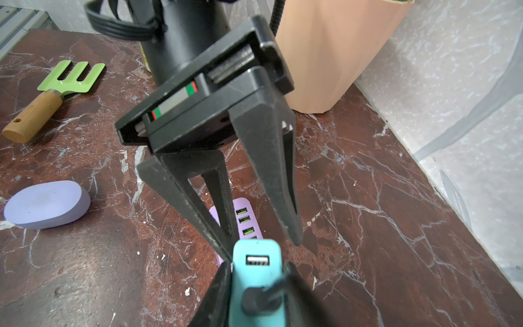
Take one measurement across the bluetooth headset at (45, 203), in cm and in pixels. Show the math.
True span ≈ 4.3 cm
Edge pixels: (42, 183), (50, 227)
Span in the image = √((50 − 42)² + (227 − 183)²) = 45 px
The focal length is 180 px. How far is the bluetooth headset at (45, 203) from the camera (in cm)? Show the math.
Distance = focal length × true span ÷ span in the image = 180 × 4.3 ÷ 45 = 17.2 cm
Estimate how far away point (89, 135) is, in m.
0.26
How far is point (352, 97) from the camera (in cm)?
43.7
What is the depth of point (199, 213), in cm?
10.7
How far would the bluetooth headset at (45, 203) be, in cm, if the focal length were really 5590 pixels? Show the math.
Distance = focal length × true span ÷ span in the image = 5590 × 4.3 ÷ 45 = 534.2 cm
